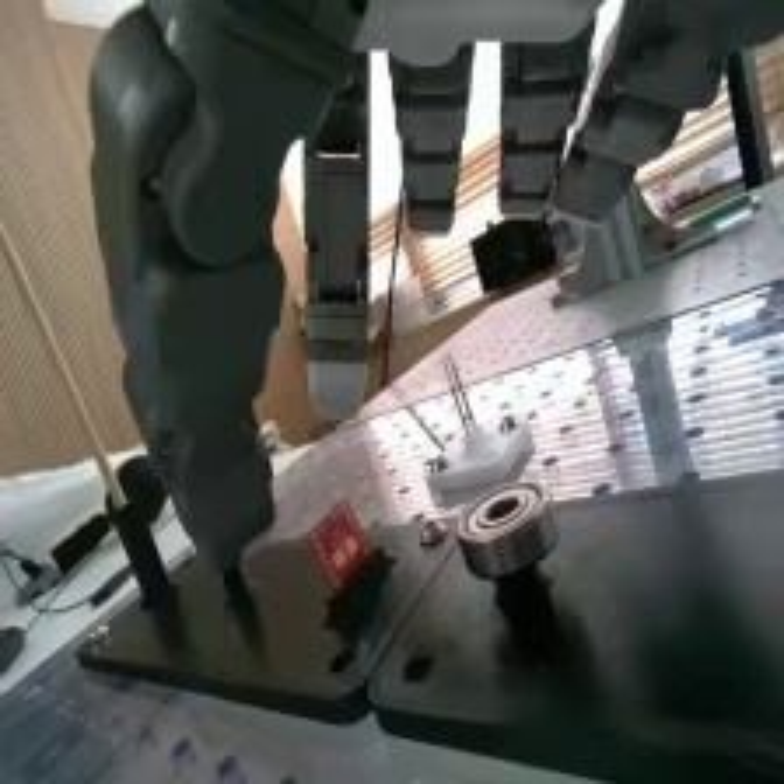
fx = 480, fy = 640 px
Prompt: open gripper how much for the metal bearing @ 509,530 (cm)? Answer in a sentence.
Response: Width-wise, the metal bearing @ 509,530 comes in at 2.1 cm.

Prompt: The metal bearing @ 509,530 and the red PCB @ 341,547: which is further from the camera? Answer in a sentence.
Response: Between the red PCB @ 341,547 and the metal bearing @ 509,530, the one that lies farther from the camera is the red PCB.

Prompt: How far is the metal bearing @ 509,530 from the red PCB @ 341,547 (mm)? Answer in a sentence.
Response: Taking depth into account, the metal bearing @ 509,530 and the red PCB @ 341,547 are 64 mm apart.

